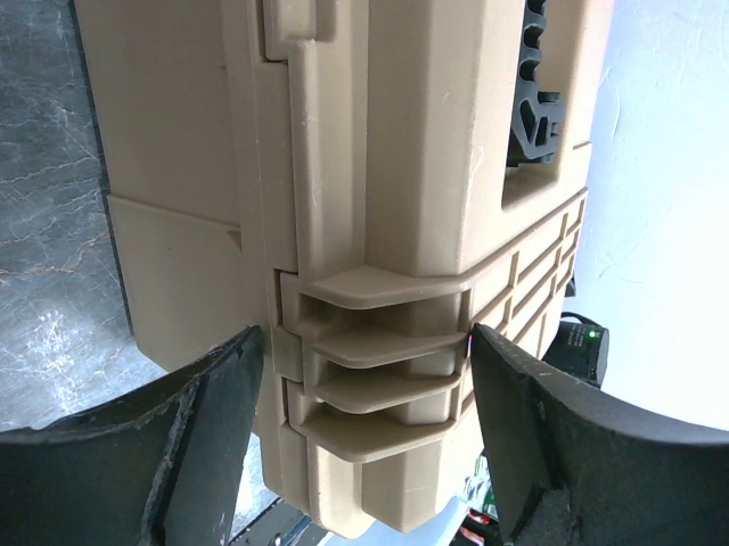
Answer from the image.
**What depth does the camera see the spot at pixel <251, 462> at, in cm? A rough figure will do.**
41 centimetres.

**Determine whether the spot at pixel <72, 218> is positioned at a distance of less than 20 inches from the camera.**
Yes.

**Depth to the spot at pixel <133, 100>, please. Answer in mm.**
197 millimetres.

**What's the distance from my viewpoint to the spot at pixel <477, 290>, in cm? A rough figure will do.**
15 centimetres.

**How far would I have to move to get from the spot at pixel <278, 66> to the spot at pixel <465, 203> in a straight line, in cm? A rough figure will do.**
6 centimetres.

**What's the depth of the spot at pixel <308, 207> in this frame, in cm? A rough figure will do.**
12 centimetres.

